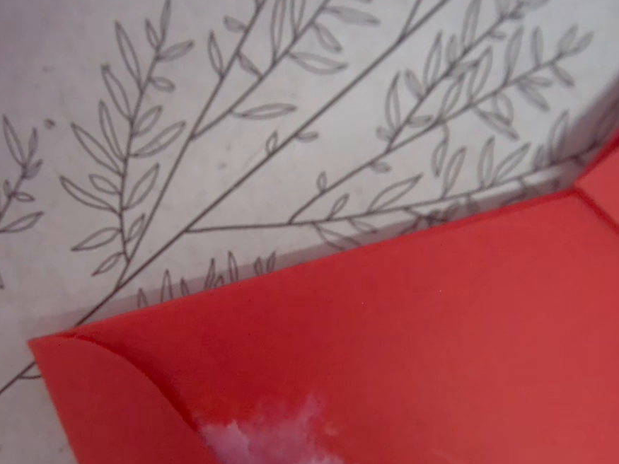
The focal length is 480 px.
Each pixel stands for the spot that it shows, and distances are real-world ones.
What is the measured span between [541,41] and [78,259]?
0.256 feet

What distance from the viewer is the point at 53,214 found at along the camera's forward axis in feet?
0.251

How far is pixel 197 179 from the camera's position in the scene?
0.254 feet

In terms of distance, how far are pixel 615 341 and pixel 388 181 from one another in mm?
45

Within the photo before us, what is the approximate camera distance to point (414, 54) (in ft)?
0.252

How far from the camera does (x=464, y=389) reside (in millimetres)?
82

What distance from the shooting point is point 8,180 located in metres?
0.075

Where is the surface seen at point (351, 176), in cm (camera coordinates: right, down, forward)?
(0.6, -0.8, 7.8)

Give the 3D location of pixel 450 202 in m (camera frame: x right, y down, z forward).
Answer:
(0.022, -0.004, 0.080)

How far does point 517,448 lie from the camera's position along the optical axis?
0.084 m

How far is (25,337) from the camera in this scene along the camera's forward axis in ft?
0.257

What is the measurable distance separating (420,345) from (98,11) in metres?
0.071

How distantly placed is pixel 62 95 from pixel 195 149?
23 millimetres

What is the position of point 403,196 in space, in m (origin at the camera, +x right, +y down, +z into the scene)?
(0.014, -0.005, 0.079)

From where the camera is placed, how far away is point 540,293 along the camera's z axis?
81mm

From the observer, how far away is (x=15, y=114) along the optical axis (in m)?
0.074

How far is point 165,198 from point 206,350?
2.5 cm
